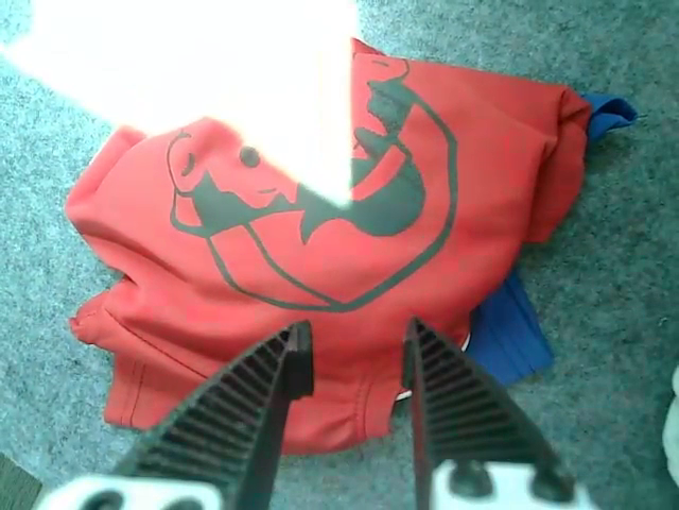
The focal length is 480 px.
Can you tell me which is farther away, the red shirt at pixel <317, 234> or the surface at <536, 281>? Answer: the surface at <536, 281>
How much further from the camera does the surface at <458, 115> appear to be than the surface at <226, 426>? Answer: 11.7 cm
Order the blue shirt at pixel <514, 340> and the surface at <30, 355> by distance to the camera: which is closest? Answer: the blue shirt at pixel <514, 340>
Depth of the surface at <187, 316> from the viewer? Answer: 21.7 cm
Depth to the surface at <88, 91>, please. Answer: 28.1 cm
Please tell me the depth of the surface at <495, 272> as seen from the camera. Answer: 20.2 cm
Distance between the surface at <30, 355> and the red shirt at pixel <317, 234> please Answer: 20.9 cm
